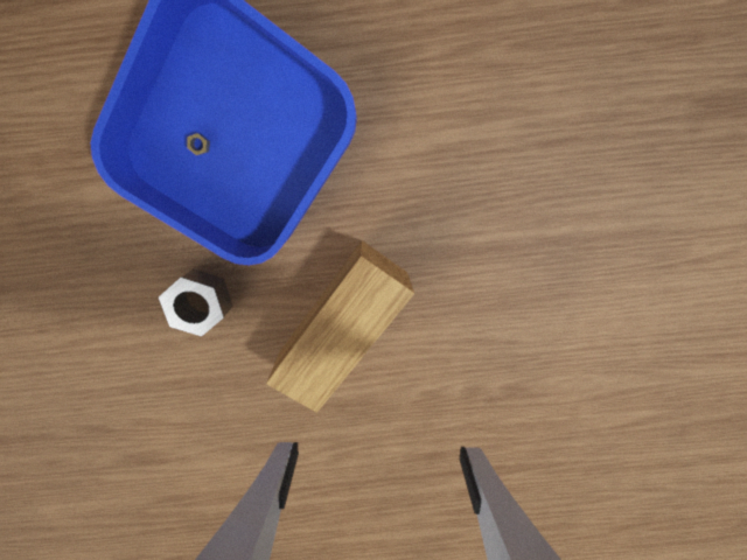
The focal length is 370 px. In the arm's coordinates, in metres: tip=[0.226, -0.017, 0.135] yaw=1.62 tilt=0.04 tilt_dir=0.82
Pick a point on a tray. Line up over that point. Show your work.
Tray: at (235, 110)
Going straight down, the gripper lands at: (373, 333)
Offset right in the picture ≈ -0.075 m
Offset up in the picture ≈ 0.129 m
Picture right, in the arm's axes = (cos(yaw), sin(yaw)) = (cos(1.62), sin(1.62)) = (-0.049, 0.999)
Picture up, in the arm's axes = (-sin(yaw), cos(yaw)) = (-0.999, -0.049)
Move = offset right * picture right + offset up * picture up = -0.075 * (-0.049, 0.999) + 0.129 * (-0.999, -0.049) = (-0.125, -0.081) m
New position = tip + move = (0.226, -0.017) + (-0.125, -0.081) = (0.101, -0.098) m
Distance to move = sqrt((-0.125)^2 + (-0.081)^2) = 0.149 m
Lined up to begin with (within 0.02 m)? 0.149 >= 0.02, so no
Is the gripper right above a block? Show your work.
Block: at (341, 327)
Going straight down, the gripper lands at: (373, 333)
Offset right in the picture ≈ -0.019 m
Offset up in the picture ≈ 0.022 m
Picture right, in the arm's axes = (cos(yaw), sin(yaw)) = (cos(1.62), sin(1.62)) = (-0.049, 0.999)
Picture up, in the arm's axes = (-sin(yaw), cos(yaw)) = (-0.999, -0.049)
Move = offset right * picture right + offset up * picture up = -0.019 * (-0.049, 0.999) + 0.022 * (-0.999, -0.049) = (-0.021, -0.020) m
New position = tip + move = (0.226, -0.017) + (-0.021, -0.020) = (0.205, -0.037) m
Distance to move = sqrt((-0.021)^2 + (-0.020)^2) = 0.029 m
Lined up (within 0.02 m)? 0.029 >= 0.02, so no
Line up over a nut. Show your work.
Nut: at (188, 314)
Going straight down, the gripper lands at: (373, 333)
Offset right in the picture ≈ -0.111 m
Offset up in the picture ≈ 0.015 m
Picture right, in the arm's axes = (cos(yaw), sin(yaw)) = (cos(1.62), sin(1.62)) = (-0.049, 0.999)
Picture up, in the arm's axes = (-sin(yaw), cos(yaw)) = (-0.999, -0.049)
Move = offset right * picture right + offset up * picture up = -0.111 * (-0.049, 0.999) + 0.015 * (-0.999, -0.049) = (-0.010, -0.112) m
New position = tip + move = (0.226, -0.017) + (-0.010, -0.112) = (0.216, -0.129) m
Distance to move = sqrt((-0.010)^2 + (-0.112)^2) = 0.112 m
Lined up to begin with (within 0.02 m)? 0.112 >= 0.02, so no
